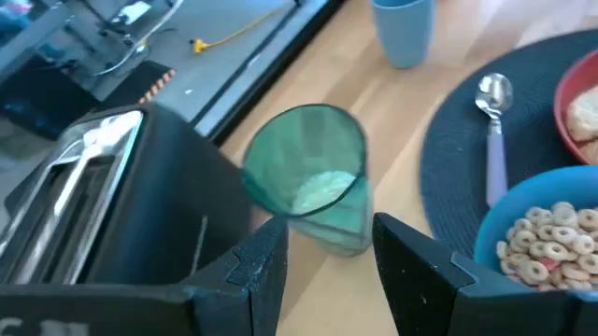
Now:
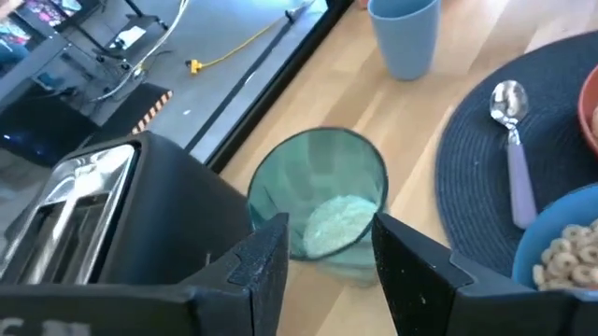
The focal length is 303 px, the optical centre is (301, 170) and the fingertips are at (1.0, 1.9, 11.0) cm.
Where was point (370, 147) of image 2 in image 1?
[354, 124]
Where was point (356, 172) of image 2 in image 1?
[344, 150]
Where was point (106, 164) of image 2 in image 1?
[116, 129]
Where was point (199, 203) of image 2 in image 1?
[200, 171]
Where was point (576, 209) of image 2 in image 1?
[538, 193]
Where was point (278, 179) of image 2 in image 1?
[273, 152]
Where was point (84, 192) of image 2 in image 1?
[94, 153]
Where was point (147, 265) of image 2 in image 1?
[148, 222]
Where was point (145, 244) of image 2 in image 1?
[148, 203]
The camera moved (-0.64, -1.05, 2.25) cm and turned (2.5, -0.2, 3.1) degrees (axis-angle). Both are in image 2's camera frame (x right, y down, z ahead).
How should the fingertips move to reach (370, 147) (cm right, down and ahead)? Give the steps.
Same point in image 1: (354, 124)
Lens distortion: small
Corrected for the turn = (354, 124) rotated by (-2.5, 0.2, -3.1) degrees = (353, 135)
Disparity in x = 353 - 370 = -17 px
Pixels from centre = 353 - 301 = 52 px
Depth = (focal length · move right - pixels from centre · move ahead) / disparity = (303 · (-0.64) - 52 · 2.25) / (-17) = (-193.92 - 117) / (-17) = -310.92 / (-17) = 18.3 cm
Right of the camera = (x - centre x) · depth / focal length = (370 - 301) · 18.3 / 303 = 4.2 cm
Down from the camera = (y - centre y) · depth / focal length = (147 - 170) · 18.3 / 303 = -1.4 cm
From the fingertips = (right, down, depth) - fingertips = (4.2, -1.4, 18.3) - (1.0, 1.9, 11.0) = (3.2, -3.3, 7.3) cm
Between the fingers? no
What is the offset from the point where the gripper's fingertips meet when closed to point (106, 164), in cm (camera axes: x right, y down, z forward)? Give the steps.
Same point in image 1: (116, 129)
Lens distortion: small, but the parallax is too slight for a reliable depth
Estimated depth ≈ 23.6 cm
Right of the camera = (x - centre x) · depth / focal length = (106 - 301) · 23.6 / 303 = -15.2 cm
Down from the camera = (y - centre y) · depth / focal length = (164 - 170) · 23.6 / 303 = -0.5 cm
From the fingertips = (right, down, depth) - fingertips = (-15.2, -0.5, 23.6) - (1.0, 1.9, 11.0) = (-16.2, -2.4, 12.6) cm
Between the fingers? no
